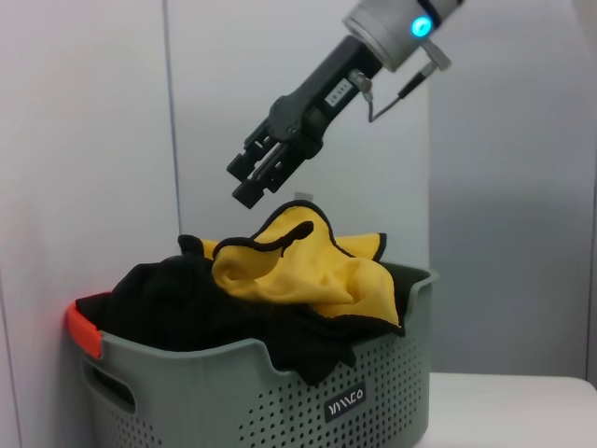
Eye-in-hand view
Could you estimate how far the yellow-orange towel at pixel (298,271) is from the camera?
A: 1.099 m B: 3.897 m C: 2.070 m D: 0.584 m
D
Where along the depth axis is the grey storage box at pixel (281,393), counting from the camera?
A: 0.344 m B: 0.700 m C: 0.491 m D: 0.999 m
C
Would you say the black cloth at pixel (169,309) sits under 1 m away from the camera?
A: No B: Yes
B
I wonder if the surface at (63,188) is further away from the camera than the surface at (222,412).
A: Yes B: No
A
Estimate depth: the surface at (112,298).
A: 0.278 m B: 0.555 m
B
